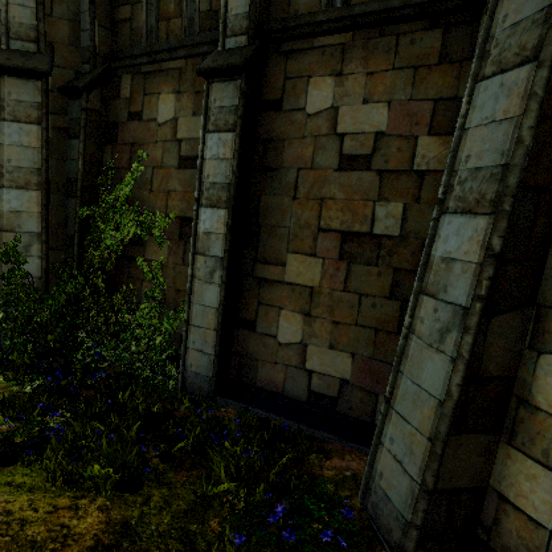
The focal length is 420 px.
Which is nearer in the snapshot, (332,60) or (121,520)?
(121,520)

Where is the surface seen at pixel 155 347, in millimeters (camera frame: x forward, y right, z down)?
(7489, -2172, 1290)

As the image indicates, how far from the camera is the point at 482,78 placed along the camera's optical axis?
390 centimetres

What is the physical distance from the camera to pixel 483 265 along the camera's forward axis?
3.43 metres

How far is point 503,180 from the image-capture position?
344 centimetres

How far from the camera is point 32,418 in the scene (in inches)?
218

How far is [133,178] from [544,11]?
6745 mm

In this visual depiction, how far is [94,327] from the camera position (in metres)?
8.22

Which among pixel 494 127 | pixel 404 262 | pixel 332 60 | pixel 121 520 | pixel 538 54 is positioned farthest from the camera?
pixel 332 60

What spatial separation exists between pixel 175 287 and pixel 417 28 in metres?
5.41

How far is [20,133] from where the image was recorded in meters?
7.61

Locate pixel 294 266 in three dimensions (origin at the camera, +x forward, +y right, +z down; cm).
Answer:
(652, 27, -13)

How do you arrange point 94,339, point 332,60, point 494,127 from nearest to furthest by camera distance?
point 494,127
point 332,60
point 94,339

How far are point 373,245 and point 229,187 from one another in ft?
7.62

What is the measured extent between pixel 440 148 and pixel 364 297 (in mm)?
2139

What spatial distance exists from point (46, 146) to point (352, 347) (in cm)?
651

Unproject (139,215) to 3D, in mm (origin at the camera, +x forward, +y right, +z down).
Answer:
(8143, -2645, -1167)

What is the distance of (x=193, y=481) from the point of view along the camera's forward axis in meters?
4.66

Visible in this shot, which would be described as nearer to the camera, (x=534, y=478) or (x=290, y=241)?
(x=534, y=478)

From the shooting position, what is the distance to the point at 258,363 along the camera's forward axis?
22.4 feet

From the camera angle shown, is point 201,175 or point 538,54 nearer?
point 538,54

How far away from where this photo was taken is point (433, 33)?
5.58 metres

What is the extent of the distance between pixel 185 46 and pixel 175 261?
370 centimetres
